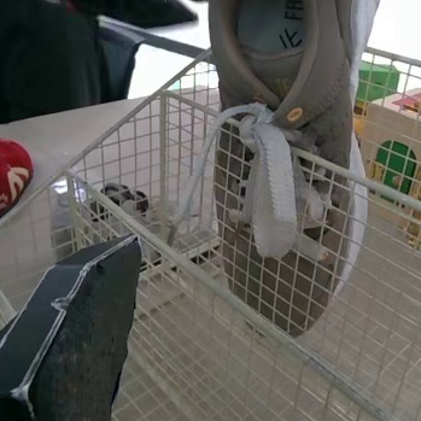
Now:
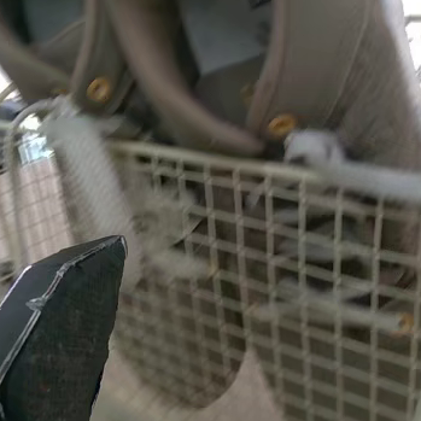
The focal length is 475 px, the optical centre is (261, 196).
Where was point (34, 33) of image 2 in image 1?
[244, 48]
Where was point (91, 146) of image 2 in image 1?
[278, 149]
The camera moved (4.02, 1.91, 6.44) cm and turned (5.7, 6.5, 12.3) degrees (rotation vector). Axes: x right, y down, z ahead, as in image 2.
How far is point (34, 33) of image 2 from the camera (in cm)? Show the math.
Same point in image 1: (244, 48)
Lens distortion: small
Corrected for the turn = (244, 48) rotated by (-5.7, -6.5, -12.3) degrees = (165, 109)
Disparity in x = 165 − 34 = 131 px
Pixels from centre = 165 − 261 = -96 px
Depth = (focal length × move right − pixels from centre × move ahead) / disparity = (475 × 4.02 − (-96) × 6.44) / 131 = (1909.5 − (-618.24)) / 131 = 2527.74 / 131 = 19.3 cm
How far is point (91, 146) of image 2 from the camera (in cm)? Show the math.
Same point in image 1: (278, 149)
Lens distortion: small
Corrected for the turn = (278, 149) rotated by (-5.7, -6.5, -12.3) degrees = (219, 199)
Disparity in x = 219 − 91 = 128 px
Pixels from centre = 219 − 261 = -42 px
Depth = (focal length × move right − pixels from centre × move ahead) / disparity = (475 × 4.02 − (-42) × 6.44) / 128 = (1909.5 − (-270.48)) / 128 = 2179.98 / 128 = 17.0 cm
